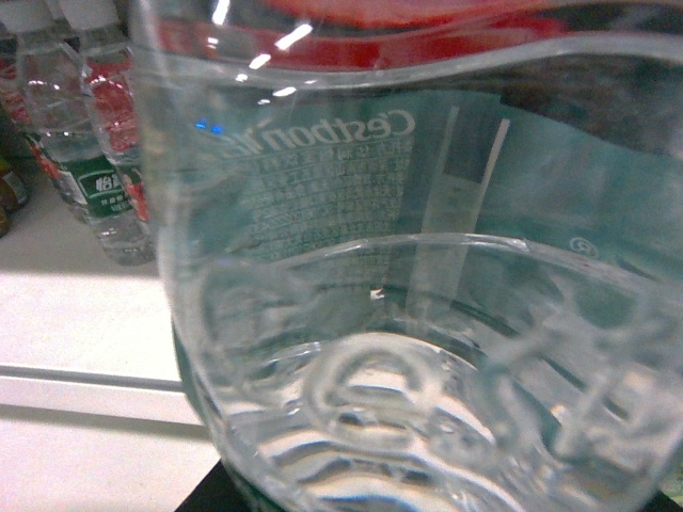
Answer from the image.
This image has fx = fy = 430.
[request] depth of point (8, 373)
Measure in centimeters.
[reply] Roughly 33.3 centimeters
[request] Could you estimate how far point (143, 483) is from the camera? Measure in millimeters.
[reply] Roughly 506 millimeters
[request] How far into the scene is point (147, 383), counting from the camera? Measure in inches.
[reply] Roughly 12.4 inches
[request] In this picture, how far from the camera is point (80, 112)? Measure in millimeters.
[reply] Roughly 327 millimeters
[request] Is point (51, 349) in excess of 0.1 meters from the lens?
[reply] Yes
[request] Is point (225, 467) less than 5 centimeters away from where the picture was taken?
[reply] No
